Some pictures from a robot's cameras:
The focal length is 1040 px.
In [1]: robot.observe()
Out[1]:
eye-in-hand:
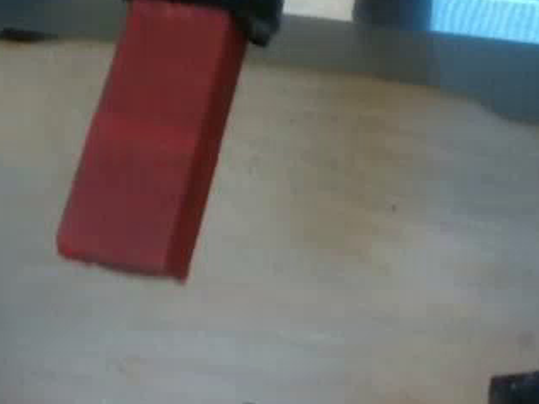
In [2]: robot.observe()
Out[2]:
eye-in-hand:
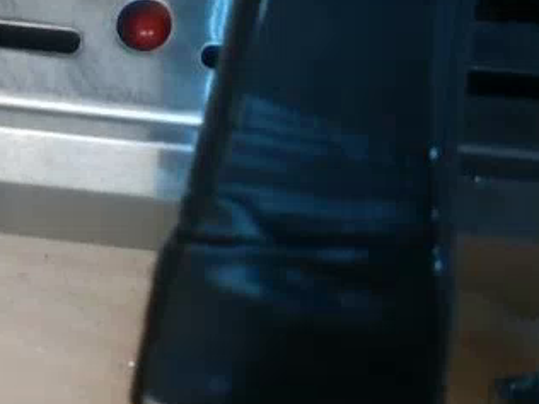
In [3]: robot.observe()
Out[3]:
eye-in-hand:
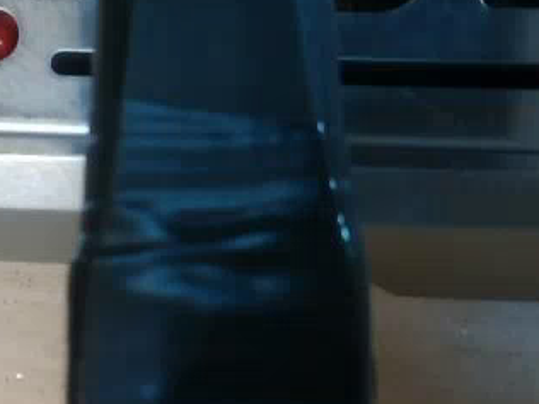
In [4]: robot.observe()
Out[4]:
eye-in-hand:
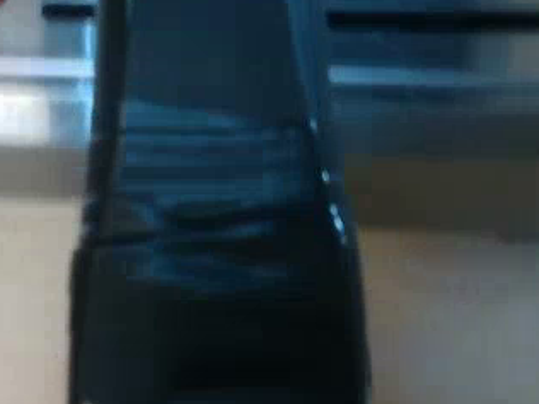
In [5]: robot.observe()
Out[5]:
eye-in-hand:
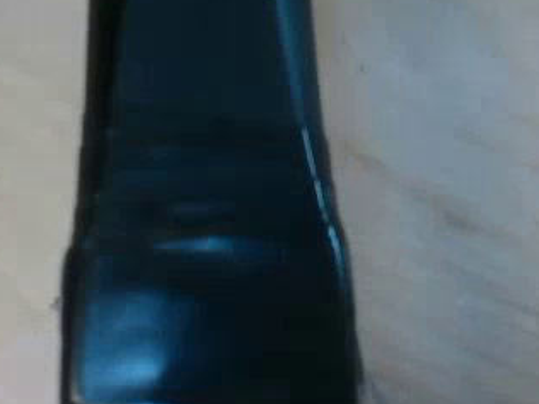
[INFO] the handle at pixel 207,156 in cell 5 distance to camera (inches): 3.9
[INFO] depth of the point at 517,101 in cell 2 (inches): 8.0
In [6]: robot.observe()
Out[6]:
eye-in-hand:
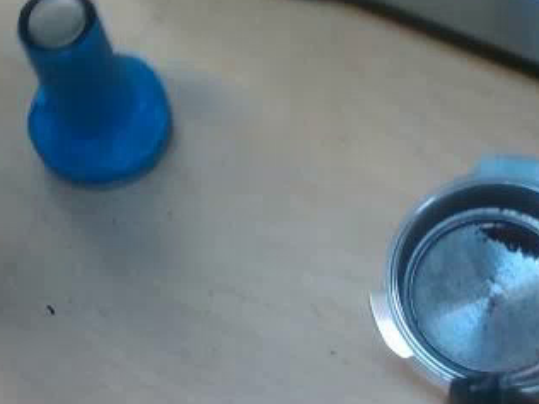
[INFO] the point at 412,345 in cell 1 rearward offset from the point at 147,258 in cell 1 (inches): 5.7
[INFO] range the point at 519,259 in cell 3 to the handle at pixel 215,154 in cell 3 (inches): 5.1
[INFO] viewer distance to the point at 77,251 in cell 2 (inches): 10.1
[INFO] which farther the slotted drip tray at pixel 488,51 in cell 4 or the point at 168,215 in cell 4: slotted drip tray at pixel 488,51 in cell 4
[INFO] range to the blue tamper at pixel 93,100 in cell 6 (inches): 13.4
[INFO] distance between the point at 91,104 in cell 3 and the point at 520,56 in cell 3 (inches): 3.2
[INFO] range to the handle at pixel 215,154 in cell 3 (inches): 4.0
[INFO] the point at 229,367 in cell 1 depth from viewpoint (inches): 13.0
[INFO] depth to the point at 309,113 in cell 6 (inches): 14.9
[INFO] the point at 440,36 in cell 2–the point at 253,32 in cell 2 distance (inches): 0.7
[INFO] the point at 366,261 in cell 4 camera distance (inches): 10.5
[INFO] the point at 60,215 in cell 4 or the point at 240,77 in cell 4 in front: point at 240,77 in cell 4
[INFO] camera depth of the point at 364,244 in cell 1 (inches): 13.0
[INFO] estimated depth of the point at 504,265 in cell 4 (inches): 10.6
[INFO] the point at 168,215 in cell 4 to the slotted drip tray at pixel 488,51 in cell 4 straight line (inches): 5.4
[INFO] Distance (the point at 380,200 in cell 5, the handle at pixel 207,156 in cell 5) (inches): 3.7
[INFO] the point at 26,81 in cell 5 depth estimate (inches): 7.8
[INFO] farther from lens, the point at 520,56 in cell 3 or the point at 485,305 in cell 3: point at 485,305 in cell 3
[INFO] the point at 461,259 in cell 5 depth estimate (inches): 7.3
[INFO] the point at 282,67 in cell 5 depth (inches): 4.0
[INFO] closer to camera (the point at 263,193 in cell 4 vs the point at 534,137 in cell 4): point at 263,193 in cell 4
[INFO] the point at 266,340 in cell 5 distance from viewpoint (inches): 3.8
